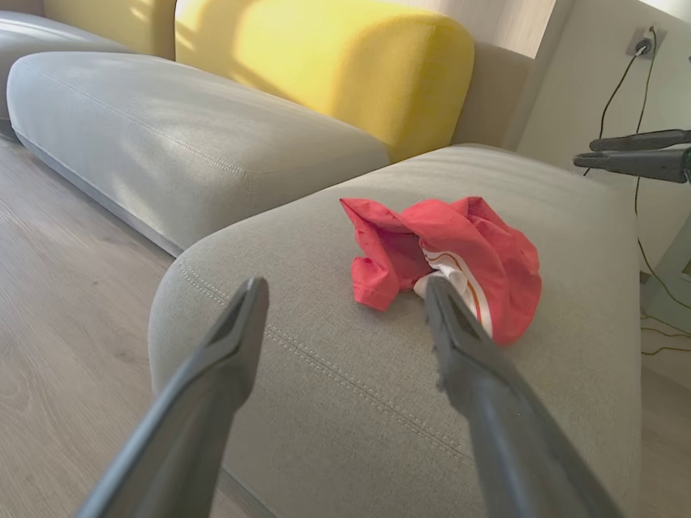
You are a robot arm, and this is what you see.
**Question:** How much farther away does the spot at column 174, row 25 sit than the spot at column 142, row 333? Reply in plain English.
**Answer:** About 29.1 inches.

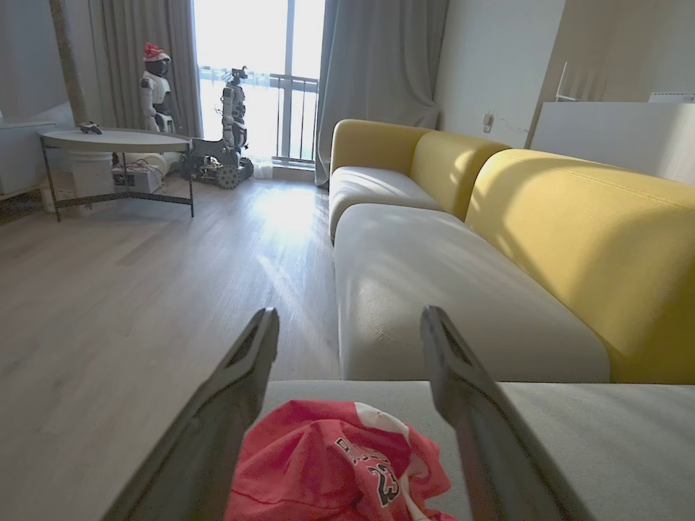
**Question:** How much farther away does the spot at column 100, row 39 sit than the spot at column 612, row 154? Reply in plain English.
**Answer:** About 64.5 inches.

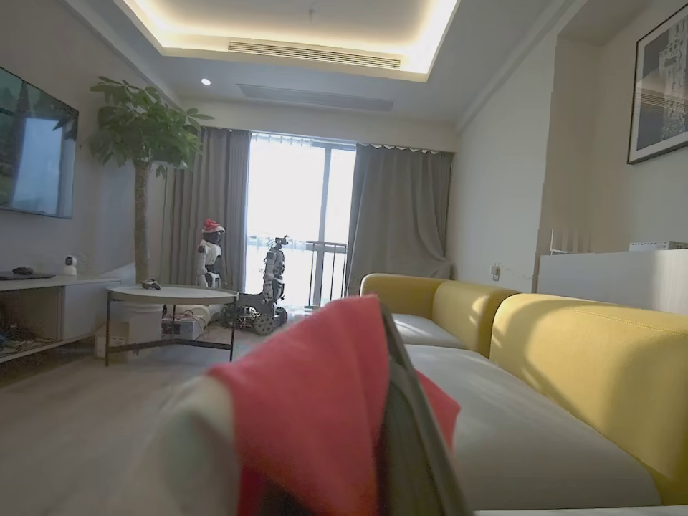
**Question:** How much farther away does the spot at column 352, row 115 sit than the spot at column 484, row 180? Reply in plain English.
**Answer:** About 44.2 inches.

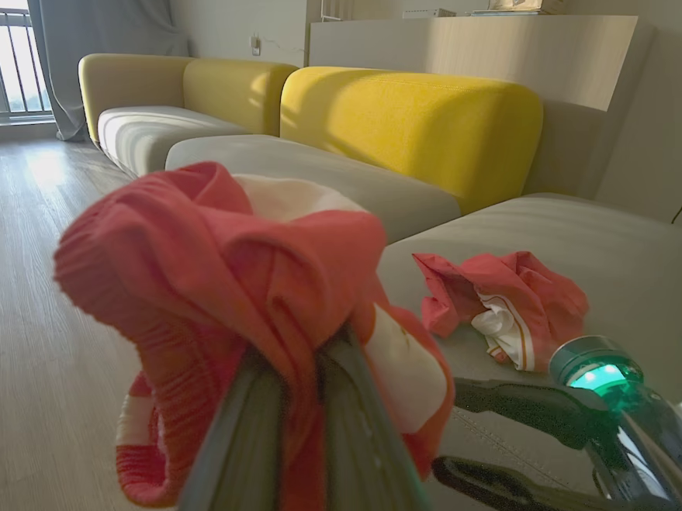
**Question:** How much farther away does the spot at column 538, row 168 sit than the cushion at column 626, row 268? Reply in plain English.
**Answer:** About 22.5 inches.

